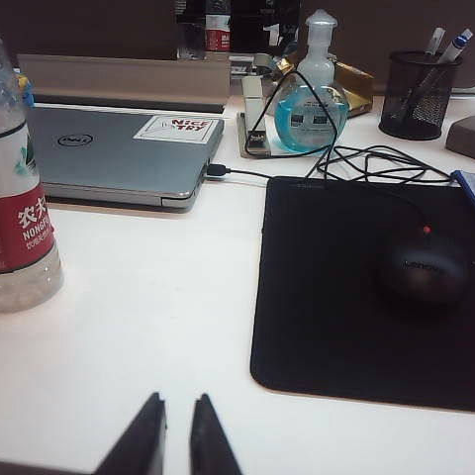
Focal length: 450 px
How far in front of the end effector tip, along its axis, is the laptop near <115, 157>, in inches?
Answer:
To be level with the laptop near <115, 157>, the gripper must still advance 15.8 inches.
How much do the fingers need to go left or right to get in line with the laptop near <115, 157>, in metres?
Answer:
To be in line with the laptop near <115, 157>, the fingertips should slide 0.118 metres to the left.
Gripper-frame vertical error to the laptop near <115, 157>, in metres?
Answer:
In the end effector's frame, the vertical correction needed to align with the laptop near <115, 157> is 0.103 metres down.
